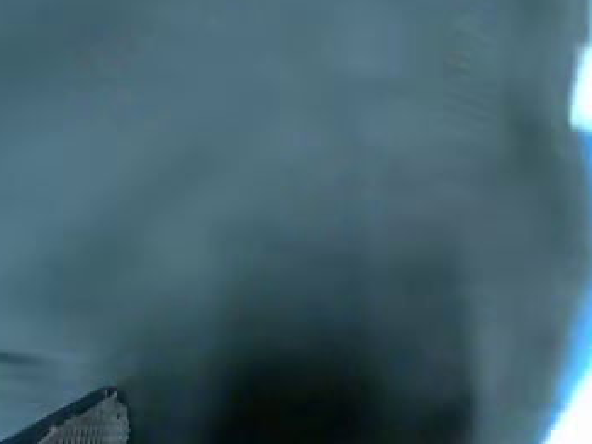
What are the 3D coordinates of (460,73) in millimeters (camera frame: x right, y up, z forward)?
(41, 37, 132)

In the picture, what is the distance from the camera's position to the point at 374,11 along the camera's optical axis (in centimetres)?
12.7

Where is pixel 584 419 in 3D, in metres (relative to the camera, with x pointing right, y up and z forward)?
(0.116, -0.080, 0.206)

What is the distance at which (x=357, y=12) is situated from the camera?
0.127 m

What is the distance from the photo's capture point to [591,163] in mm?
145

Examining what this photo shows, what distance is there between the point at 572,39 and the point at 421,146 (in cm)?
5.2

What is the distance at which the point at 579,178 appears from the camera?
5.66 inches

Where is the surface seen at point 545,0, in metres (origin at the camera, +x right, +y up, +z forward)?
(0.064, 0.058, 0.134)

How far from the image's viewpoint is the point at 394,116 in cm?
13.0

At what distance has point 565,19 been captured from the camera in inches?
5.33

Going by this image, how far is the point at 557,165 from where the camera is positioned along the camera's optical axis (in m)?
0.142

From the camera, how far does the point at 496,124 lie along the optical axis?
13.6cm

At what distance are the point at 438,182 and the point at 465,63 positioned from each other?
0.099 feet

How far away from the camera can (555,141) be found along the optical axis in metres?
0.140
